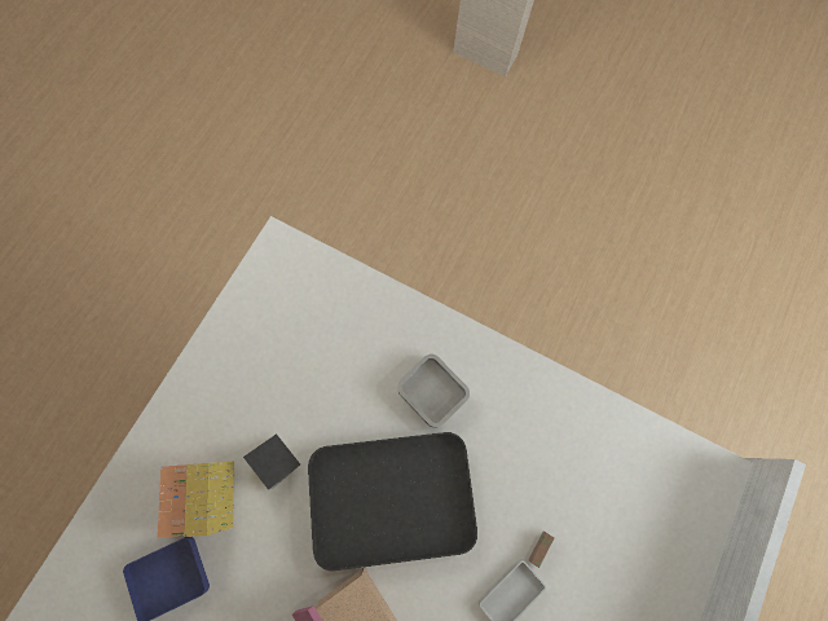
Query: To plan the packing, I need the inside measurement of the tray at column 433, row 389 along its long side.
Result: Around 102 millimeters.
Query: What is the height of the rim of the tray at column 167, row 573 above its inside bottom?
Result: Around 20 millimeters.
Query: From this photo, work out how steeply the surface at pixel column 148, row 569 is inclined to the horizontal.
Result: Around 0°.
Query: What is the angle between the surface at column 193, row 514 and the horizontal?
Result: Around 12°.
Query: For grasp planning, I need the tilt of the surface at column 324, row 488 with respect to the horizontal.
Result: Around 0°.
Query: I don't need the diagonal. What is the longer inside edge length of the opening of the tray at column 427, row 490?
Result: Around 293 millimeters.
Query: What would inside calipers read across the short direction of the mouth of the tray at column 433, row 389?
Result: Around 89 millimeters.
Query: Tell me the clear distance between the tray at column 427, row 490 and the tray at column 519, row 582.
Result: Around 77 millimeters.
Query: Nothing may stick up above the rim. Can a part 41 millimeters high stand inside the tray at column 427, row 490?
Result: Nope.
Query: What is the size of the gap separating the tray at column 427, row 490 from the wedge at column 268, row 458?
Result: Around 18 millimeters.
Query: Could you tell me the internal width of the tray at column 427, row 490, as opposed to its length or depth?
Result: Around 210 millimeters.
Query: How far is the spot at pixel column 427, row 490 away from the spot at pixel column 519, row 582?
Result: Around 232 millimeters.
